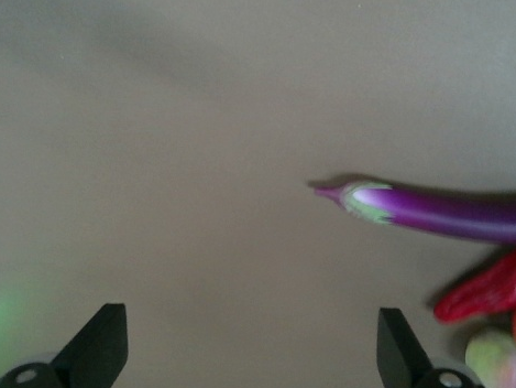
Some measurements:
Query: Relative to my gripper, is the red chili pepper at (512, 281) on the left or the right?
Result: Right
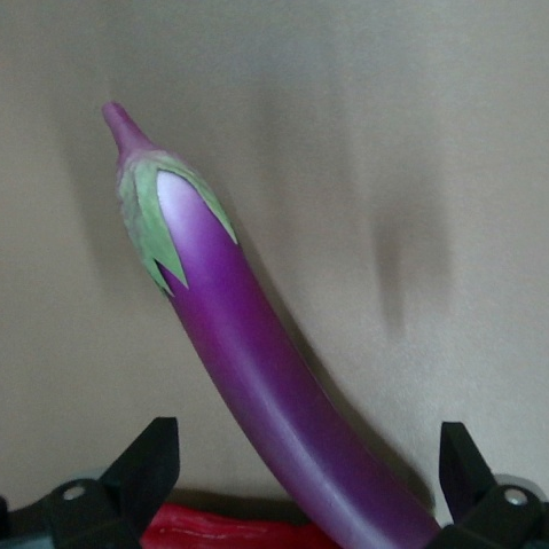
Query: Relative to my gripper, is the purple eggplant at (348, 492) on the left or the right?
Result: Right
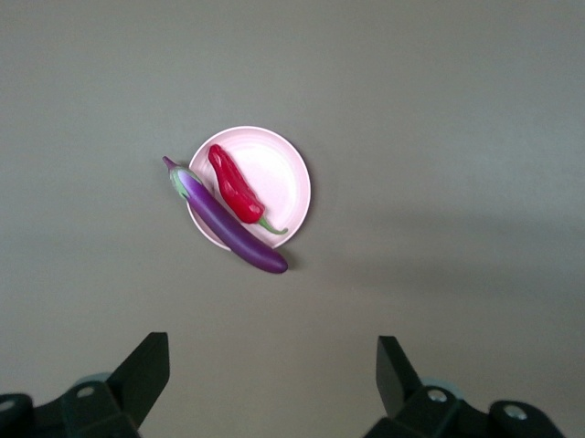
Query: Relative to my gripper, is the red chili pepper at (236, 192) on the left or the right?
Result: Left
